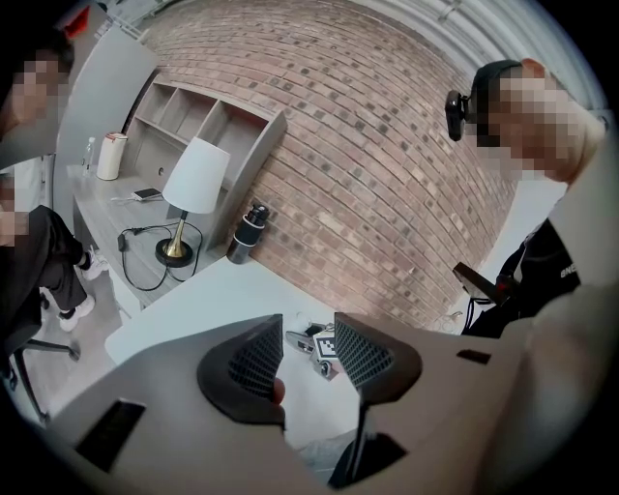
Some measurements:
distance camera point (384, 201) Roughly 22.4 in
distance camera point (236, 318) Roughly 14.5 in
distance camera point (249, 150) Roughly 20.7 in
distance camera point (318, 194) Roughly 22.8 in
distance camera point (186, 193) Roughly 11.4 in
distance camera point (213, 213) Roughly 22.6 in
